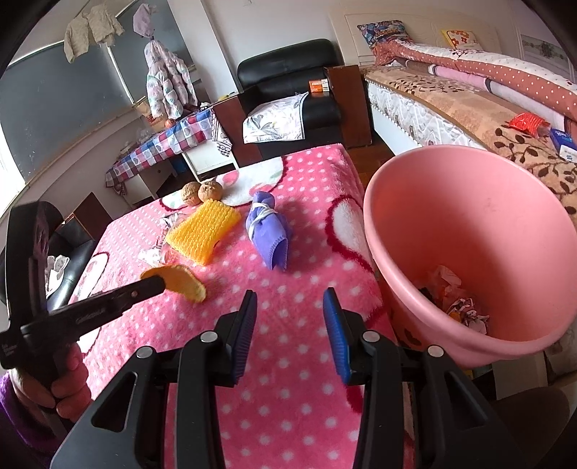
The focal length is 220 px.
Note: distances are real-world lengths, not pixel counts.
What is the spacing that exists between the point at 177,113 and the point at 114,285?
5.391 feet

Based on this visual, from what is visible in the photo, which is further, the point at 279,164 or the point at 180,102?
the point at 180,102

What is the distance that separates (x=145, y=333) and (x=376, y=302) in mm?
218

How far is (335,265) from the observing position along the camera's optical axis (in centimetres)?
16.6

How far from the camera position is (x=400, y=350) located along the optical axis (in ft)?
0.23

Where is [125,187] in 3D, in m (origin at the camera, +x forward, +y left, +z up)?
(1.640, 1.549, 0.475)

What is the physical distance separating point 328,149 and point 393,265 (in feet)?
0.74

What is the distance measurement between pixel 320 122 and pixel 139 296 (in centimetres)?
127.9

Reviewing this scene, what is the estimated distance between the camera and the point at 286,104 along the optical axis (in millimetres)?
1191

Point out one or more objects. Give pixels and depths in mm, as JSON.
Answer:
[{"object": "pink bucket", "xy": [468, 231], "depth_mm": 232}]

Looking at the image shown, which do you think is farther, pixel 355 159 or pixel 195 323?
pixel 355 159

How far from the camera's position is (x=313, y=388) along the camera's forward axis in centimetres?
11.1

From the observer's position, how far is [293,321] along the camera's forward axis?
15.1 centimetres

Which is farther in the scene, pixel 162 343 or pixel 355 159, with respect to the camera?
pixel 355 159

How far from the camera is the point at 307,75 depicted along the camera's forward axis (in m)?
1.32

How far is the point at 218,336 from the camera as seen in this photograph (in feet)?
0.25

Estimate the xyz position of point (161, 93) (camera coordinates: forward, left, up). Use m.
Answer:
(1.233, 0.984, 1.110)

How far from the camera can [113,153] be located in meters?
1.54
